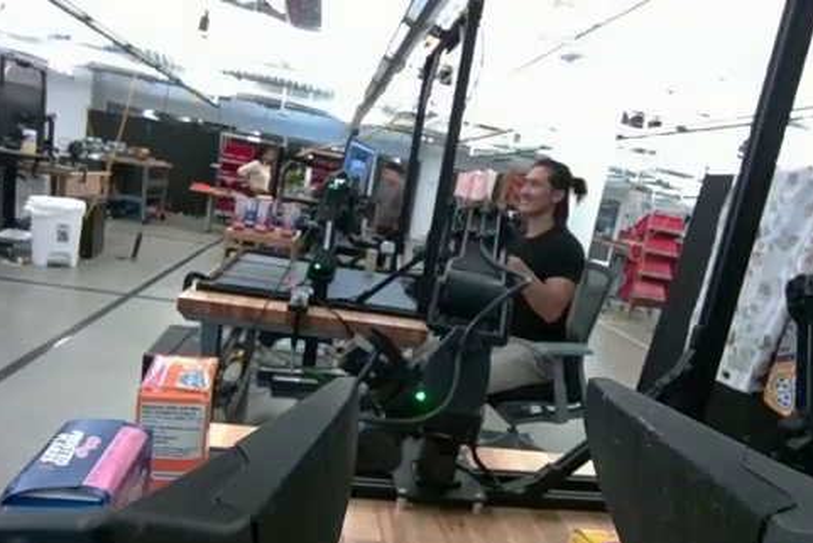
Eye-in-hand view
**Would rotating the camera to the right push the orange box at (176, 391) further from the centre of view?**
yes

**Would swinging the camera right bring the orange box at (176, 391) closer to the middle of the image?**
no

